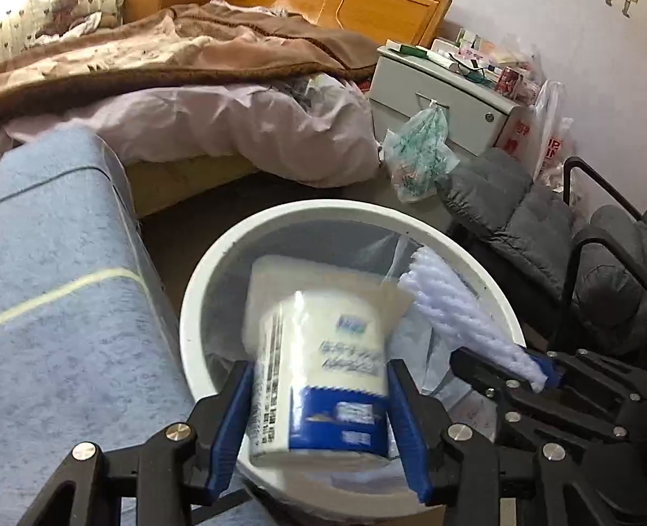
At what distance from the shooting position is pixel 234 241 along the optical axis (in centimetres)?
22.4

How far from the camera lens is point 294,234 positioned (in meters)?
0.268

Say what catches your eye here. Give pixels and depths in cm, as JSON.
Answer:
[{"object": "bin", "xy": [193, 311], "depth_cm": 17.9}, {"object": "grey chair", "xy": [511, 213], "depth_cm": 49.7}, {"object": "blue table", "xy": [53, 332], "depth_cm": 14.3}, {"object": "yoghurt cup", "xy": [322, 370], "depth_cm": 9.2}]

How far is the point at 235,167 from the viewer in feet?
2.337

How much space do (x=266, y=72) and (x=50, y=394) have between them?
73.5cm

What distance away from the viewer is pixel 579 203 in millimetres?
854

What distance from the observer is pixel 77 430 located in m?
0.114

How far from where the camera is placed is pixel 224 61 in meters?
0.704

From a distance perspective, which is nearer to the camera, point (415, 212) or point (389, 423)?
point (389, 423)

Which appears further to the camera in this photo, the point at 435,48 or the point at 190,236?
the point at 435,48

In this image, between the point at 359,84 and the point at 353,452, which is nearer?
the point at 353,452

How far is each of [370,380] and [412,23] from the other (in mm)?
1326

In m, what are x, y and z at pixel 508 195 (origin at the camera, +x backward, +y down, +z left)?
(-0.533, -0.128, -0.338)

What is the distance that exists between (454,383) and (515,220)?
1.119 ft

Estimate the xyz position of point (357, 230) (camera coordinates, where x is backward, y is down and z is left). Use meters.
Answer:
(-0.289, -0.028, -0.029)

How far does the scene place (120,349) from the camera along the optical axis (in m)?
0.151

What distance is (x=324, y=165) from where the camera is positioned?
839 mm

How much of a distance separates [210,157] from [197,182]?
6.2 cm
